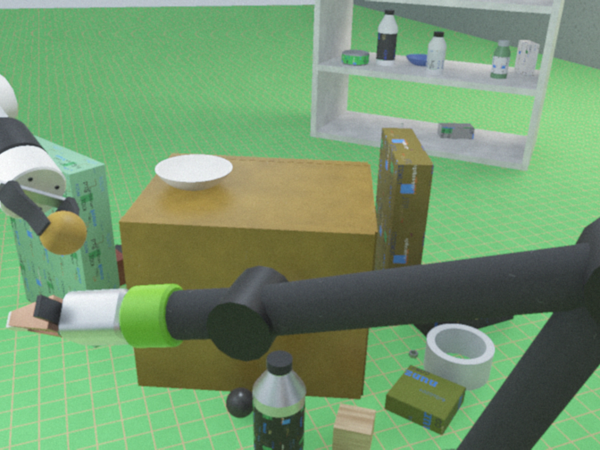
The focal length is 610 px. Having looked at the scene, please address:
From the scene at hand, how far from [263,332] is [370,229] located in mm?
315

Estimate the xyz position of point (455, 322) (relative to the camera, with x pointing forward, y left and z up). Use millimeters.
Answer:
(986, -253, -159)

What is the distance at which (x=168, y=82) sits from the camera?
2569 mm

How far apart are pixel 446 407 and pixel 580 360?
444 mm

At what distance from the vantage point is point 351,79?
2.708m

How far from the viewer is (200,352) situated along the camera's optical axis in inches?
33.13

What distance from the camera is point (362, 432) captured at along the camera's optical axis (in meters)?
0.752

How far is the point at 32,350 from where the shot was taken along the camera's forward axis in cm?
94.3

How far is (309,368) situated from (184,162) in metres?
0.350

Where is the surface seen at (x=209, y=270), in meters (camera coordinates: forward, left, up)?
(0.783, 0.116, -0.058)

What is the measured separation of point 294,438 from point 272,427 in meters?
0.035

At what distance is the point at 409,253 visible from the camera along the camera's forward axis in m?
1.004

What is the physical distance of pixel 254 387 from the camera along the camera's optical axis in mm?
720

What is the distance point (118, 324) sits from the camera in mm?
521

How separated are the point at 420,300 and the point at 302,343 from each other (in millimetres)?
423

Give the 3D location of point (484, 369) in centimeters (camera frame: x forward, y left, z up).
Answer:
(87.3, -26.6, -20.8)

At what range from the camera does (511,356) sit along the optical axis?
37.58 inches
